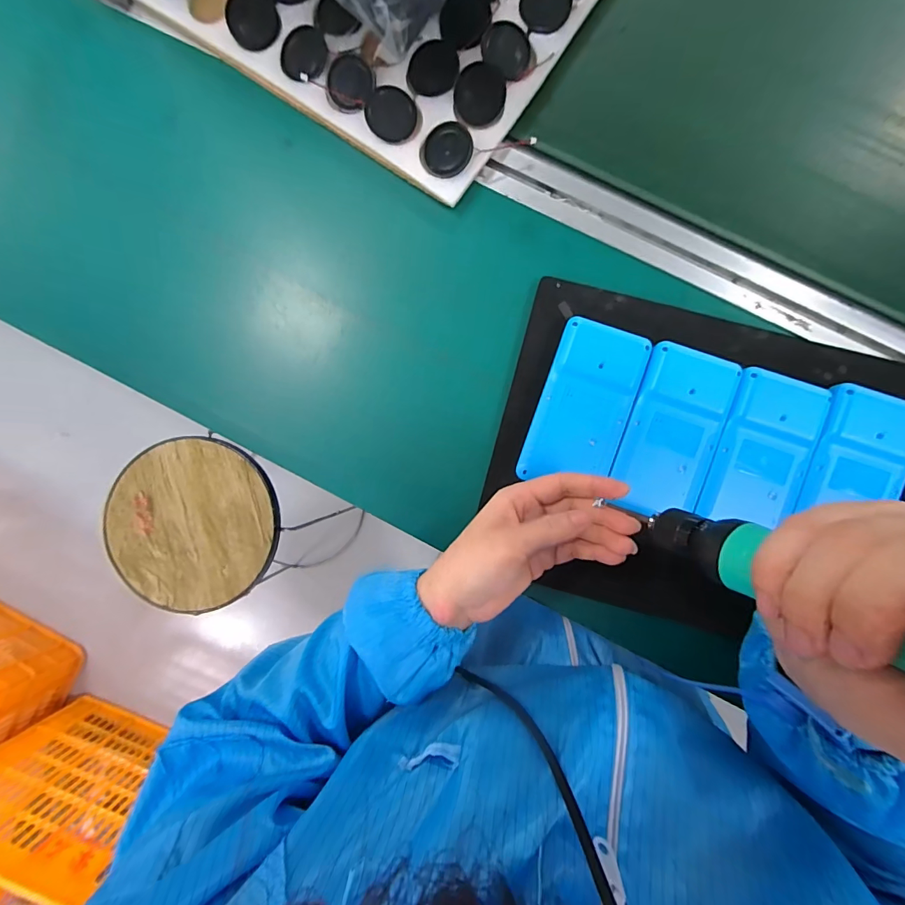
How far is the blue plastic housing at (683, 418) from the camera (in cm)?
33.4
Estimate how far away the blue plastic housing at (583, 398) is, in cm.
33.6
